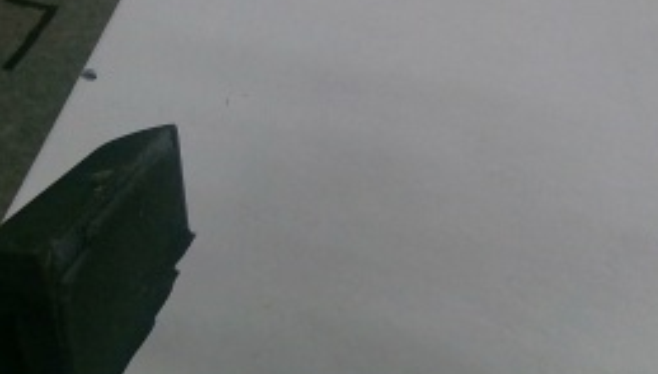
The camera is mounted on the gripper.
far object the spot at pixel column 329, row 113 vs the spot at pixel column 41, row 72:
the spot at pixel column 41, row 72
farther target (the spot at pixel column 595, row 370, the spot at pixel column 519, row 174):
the spot at pixel column 519, row 174
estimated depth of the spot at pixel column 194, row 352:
13.8 cm
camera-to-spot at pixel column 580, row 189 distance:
17.1 cm
